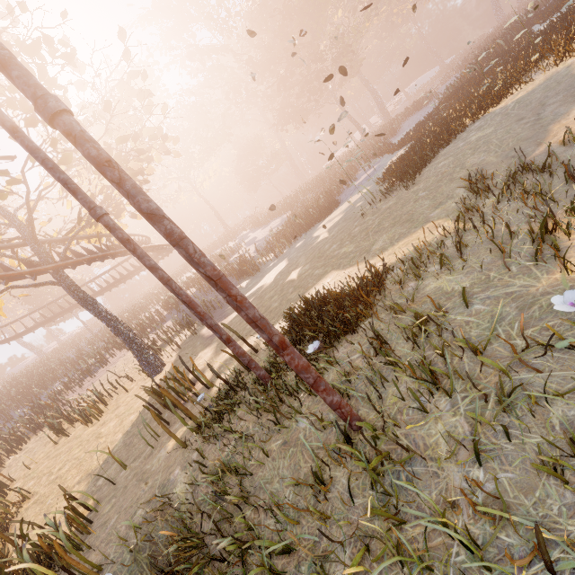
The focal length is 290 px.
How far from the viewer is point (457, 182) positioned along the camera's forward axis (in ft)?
23.0

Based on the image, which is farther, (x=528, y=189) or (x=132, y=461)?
(x=132, y=461)

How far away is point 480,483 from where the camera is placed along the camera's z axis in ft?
6.06

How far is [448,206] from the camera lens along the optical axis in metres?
6.30

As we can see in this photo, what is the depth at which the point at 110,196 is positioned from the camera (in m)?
14.9

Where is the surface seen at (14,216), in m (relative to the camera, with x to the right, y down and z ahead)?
(-12.21, -3.20, 12.88)

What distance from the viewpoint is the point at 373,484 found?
7.59 ft

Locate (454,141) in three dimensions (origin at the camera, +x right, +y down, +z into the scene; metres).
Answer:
(5.57, -4.88, 9.61)

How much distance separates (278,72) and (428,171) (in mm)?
43689

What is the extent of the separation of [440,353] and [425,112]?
37.2m

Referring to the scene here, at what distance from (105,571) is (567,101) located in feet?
40.3

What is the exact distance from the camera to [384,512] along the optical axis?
2006mm

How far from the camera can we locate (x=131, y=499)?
5625mm

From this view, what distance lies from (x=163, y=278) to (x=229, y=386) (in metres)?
2.62

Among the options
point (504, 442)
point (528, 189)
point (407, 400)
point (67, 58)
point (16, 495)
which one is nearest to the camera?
point (504, 442)

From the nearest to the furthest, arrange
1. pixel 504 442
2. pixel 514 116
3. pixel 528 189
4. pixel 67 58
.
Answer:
pixel 504 442 → pixel 528 189 → pixel 514 116 → pixel 67 58

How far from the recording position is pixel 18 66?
2.10 metres

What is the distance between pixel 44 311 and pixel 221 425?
48.9 m

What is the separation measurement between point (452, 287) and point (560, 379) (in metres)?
1.82

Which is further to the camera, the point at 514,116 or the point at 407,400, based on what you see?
the point at 514,116

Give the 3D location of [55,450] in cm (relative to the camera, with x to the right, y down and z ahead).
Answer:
(-1041, 731, 1289)

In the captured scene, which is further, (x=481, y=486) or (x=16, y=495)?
(x=16, y=495)

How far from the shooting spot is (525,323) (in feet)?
8.64
